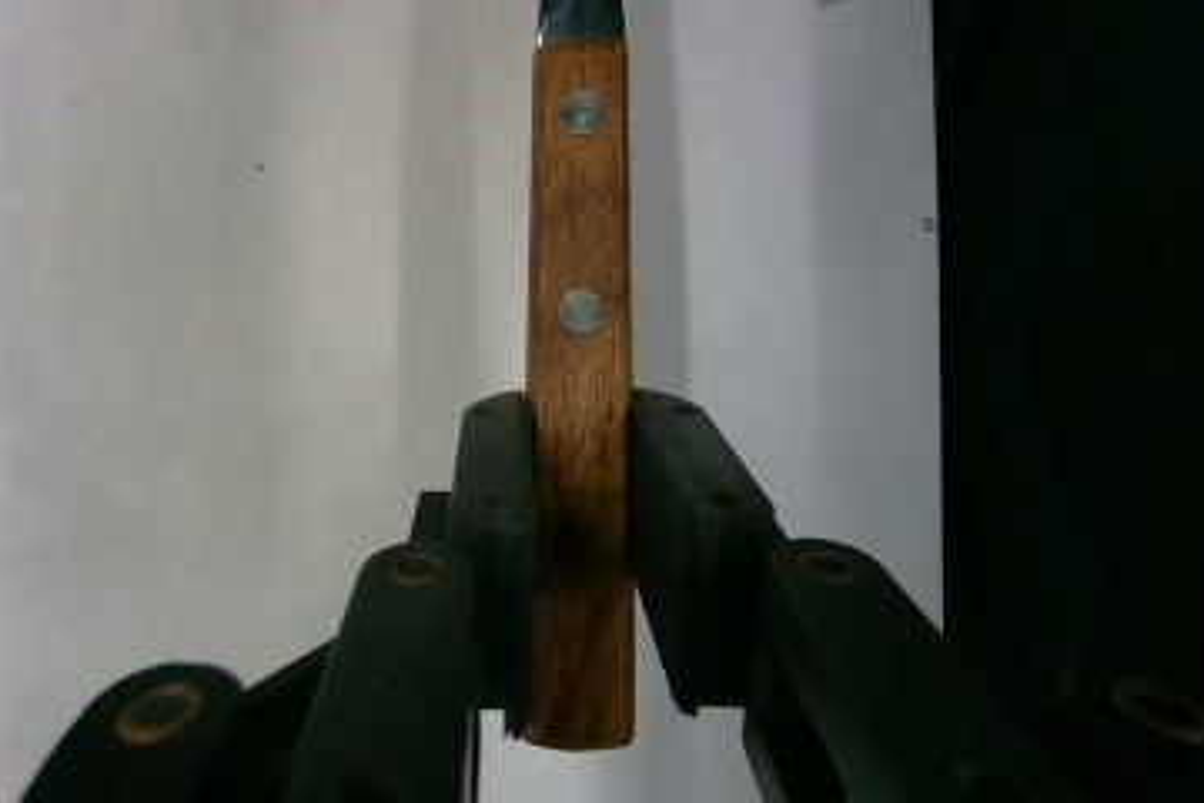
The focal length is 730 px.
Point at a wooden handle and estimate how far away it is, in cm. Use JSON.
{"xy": [580, 239], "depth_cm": 8.6}
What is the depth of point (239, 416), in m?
0.157
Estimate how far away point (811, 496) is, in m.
0.152
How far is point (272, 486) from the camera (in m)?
0.157
